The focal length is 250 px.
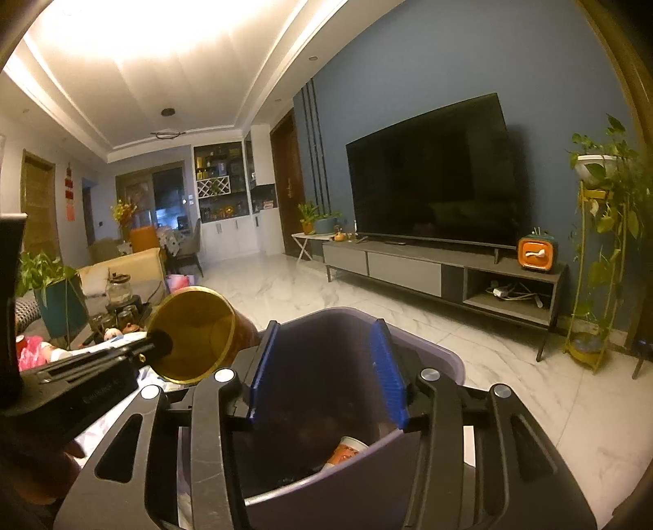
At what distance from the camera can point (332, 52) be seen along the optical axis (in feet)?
6.516

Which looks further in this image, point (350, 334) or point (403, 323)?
point (403, 323)

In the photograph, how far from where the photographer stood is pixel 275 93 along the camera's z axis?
2.852m

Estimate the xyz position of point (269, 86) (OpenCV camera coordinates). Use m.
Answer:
(-0.760, -2.478, 2.733)

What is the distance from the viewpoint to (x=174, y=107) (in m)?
2.714

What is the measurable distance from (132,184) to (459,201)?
211.53 inches

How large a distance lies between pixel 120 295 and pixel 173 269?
8.280ft

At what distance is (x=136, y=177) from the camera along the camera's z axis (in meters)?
3.752

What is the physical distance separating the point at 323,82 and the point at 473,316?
2.802 m

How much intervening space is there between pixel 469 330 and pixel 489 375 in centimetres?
39.7

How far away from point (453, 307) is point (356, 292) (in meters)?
0.809

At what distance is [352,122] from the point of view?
7.024ft

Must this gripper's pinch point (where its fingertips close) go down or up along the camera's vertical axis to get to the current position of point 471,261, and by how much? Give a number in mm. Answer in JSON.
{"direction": "up", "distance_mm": 68}

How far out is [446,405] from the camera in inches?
2.36

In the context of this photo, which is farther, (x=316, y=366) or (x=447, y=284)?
(x=447, y=284)

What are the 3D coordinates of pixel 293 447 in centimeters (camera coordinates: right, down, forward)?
(-4.8, 26.9, 30.8)

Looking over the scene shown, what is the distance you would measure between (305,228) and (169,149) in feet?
11.866

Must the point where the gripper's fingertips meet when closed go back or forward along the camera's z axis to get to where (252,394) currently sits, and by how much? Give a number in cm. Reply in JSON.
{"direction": "back", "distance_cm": 5.7}

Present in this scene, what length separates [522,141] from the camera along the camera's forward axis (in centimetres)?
92.0

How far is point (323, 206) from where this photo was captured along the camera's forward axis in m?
3.025

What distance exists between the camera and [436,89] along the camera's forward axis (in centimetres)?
127.1

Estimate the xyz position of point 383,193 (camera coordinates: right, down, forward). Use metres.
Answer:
(0.442, -0.575, 1.847)

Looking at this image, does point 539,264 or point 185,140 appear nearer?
point 539,264

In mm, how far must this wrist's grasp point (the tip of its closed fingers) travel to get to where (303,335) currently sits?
216

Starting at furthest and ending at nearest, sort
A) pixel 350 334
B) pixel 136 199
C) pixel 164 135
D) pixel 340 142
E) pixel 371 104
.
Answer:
pixel 136 199, pixel 164 135, pixel 340 142, pixel 371 104, pixel 350 334

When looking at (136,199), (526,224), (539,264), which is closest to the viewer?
(539,264)

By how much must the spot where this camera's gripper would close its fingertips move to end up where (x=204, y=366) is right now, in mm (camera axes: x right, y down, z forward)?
(-99, 43, 48)
